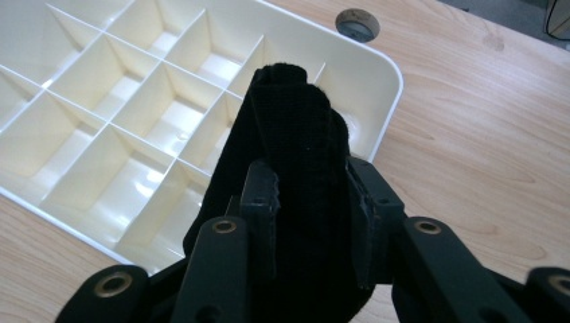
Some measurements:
* **depth at the spot at pixel (90, 232):** 20 cm.
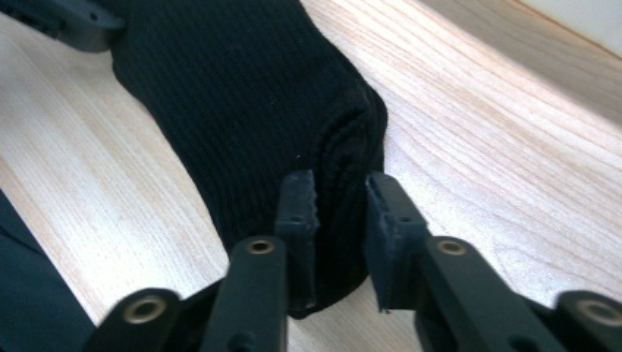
* **depth at the spot at pixel (228, 175):** 12 cm.
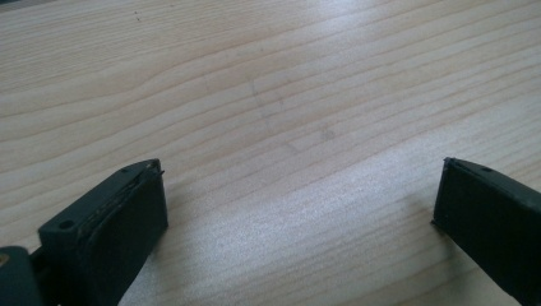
* **depth at the spot at pixel (221, 121):** 12 cm.
